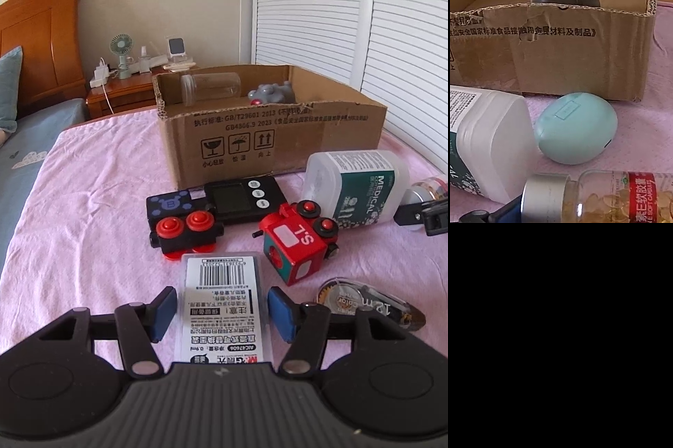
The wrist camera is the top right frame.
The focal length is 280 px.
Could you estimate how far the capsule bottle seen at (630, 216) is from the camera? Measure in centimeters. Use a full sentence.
Judging by eye, the capsule bottle seen at (630, 216) is 9.6 centimetres from the camera.
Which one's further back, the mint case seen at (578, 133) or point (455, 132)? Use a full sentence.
Of the mint case seen at (578, 133) and point (455, 132), the more distant from the viewpoint is the mint case seen at (578, 133).
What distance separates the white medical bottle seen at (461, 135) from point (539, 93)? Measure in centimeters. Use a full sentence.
The 3D distance between the white medical bottle seen at (461, 135) and point (539, 93) comes to 10.5 centimetres.
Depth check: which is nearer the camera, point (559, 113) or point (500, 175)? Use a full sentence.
When point (559, 113) and point (500, 175) are compared by distance to the camera, the closer is point (500, 175).
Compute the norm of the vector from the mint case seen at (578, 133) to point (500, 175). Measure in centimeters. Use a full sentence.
The mint case seen at (578, 133) and point (500, 175) are 6.0 centimetres apart.
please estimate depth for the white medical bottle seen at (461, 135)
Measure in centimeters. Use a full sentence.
From where the picture was taken, the white medical bottle seen at (461, 135) is about 12.8 centimetres away.
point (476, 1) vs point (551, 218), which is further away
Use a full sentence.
Out of point (476, 1) and point (551, 218), the one further from the camera is point (476, 1).
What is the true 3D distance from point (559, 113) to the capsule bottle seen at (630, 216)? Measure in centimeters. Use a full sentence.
The straight-line distance between point (559, 113) and the capsule bottle seen at (630, 216) is 10.3 centimetres.
